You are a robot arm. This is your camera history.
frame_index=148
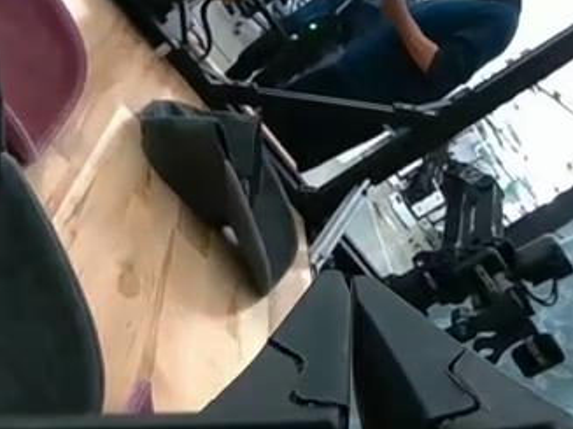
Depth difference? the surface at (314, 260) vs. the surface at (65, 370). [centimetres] 50.9
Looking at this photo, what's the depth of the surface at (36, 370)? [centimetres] 23.0
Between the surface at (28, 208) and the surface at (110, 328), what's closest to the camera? surface at (28, 208)
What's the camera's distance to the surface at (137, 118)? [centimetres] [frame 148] 56.6
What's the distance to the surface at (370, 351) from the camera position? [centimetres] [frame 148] 8.3
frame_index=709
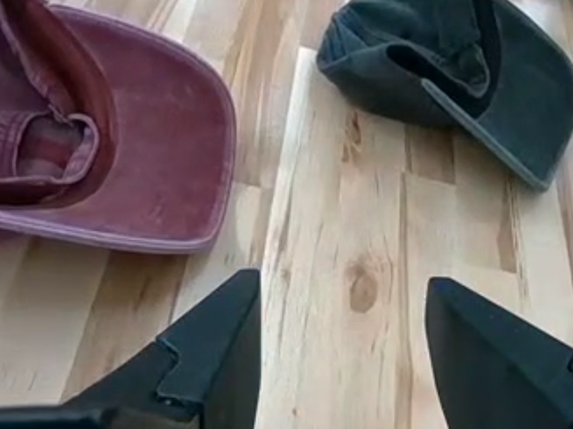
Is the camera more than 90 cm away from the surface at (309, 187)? no
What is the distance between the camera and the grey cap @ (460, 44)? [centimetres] 47.5
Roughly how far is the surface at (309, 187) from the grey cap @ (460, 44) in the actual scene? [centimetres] 20.4
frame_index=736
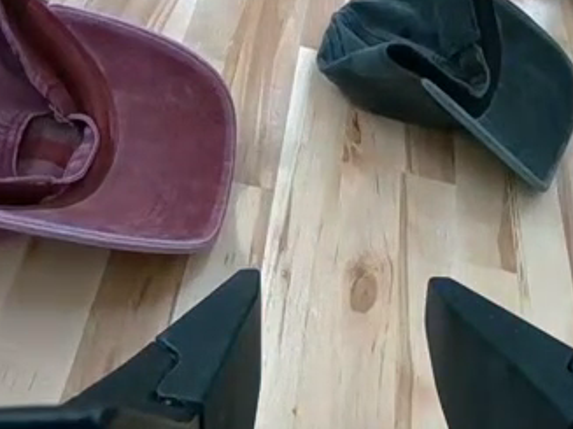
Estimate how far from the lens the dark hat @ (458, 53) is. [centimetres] 47.2
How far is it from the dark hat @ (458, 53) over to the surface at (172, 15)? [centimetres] 23.7
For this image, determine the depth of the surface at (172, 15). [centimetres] 44.4
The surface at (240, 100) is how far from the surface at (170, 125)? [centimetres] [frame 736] 6.7
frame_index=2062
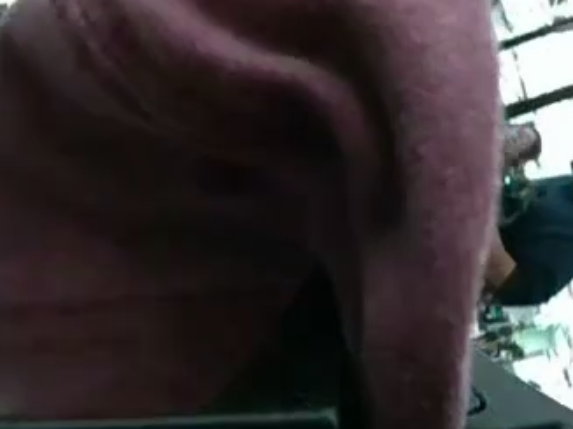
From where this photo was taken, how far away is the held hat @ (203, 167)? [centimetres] 9.6
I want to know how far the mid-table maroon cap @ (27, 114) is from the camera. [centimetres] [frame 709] 34.5
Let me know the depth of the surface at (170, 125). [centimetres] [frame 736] 36.7
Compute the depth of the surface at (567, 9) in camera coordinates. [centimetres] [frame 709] 57.8
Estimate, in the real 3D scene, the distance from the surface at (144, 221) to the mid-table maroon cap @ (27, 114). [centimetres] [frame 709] 10.1
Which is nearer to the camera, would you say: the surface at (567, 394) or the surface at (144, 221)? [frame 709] surface at (567, 394)
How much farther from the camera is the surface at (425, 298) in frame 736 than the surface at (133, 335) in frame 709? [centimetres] 5.1
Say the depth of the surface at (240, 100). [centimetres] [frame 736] 41.3
